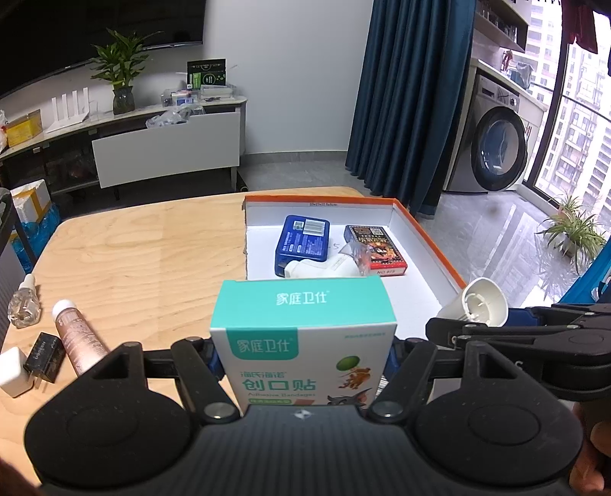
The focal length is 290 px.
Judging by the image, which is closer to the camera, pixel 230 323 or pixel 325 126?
pixel 230 323

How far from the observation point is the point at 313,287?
110 mm

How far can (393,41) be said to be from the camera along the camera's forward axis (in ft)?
3.447

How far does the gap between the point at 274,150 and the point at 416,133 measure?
34.11 inches

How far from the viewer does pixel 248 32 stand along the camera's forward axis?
42.71 inches

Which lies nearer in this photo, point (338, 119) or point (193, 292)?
point (193, 292)

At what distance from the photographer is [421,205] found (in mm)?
1150

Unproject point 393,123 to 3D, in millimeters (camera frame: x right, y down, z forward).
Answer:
(427, -664, 1212)

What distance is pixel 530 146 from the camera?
5.755ft

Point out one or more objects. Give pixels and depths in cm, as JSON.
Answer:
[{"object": "desk", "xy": [134, 247], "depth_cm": 34.2}, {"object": "teal-and-white bandage box", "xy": [302, 343], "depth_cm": 9.8}]

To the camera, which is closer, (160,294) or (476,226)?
(160,294)

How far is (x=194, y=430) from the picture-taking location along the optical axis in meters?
0.052

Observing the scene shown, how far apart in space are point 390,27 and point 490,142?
0.866 metres

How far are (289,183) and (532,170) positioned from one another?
91.90 inches

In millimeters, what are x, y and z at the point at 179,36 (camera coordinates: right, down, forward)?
(-594, -1063, 935)

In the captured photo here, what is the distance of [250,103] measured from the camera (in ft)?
4.520

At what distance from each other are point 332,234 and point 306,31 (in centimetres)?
142.3

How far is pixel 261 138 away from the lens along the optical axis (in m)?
1.553
